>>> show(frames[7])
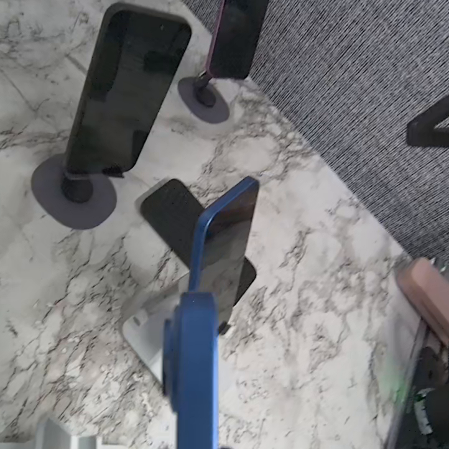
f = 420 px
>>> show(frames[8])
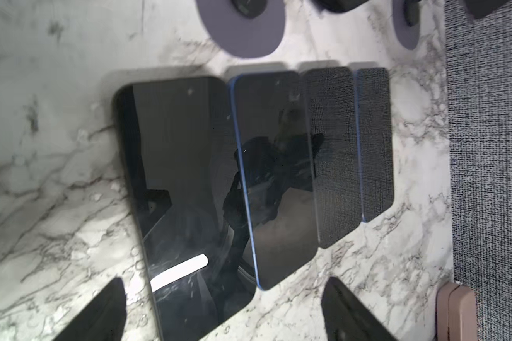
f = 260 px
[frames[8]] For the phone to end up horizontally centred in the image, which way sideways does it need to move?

right

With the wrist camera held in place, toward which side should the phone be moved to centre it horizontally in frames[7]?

right

